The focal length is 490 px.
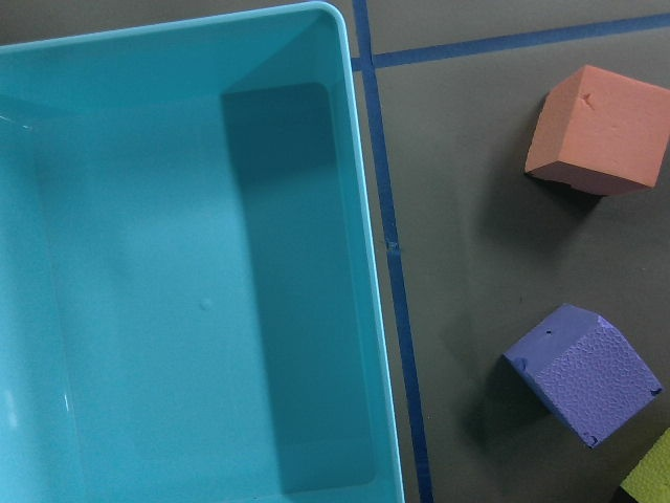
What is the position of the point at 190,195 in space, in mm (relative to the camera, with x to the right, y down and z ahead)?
(-106, -43, 357)

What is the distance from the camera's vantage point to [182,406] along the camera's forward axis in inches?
14.34

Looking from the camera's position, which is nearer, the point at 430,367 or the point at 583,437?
the point at 583,437

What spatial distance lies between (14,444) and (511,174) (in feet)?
1.261

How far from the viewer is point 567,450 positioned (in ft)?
1.202

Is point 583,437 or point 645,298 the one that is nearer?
point 583,437

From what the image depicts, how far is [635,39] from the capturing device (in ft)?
1.152

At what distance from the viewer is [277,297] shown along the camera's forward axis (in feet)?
1.181

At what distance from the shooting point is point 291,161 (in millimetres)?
355

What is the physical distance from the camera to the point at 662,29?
351 mm

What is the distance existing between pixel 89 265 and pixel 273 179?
150mm

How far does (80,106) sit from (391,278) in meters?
0.252

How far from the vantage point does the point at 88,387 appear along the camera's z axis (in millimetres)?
363

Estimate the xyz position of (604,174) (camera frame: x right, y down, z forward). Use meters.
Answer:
(0.167, -0.050, 0.302)

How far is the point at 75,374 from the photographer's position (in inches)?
14.29

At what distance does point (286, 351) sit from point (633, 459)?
27.5 centimetres

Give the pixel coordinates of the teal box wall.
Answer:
(361, 263)
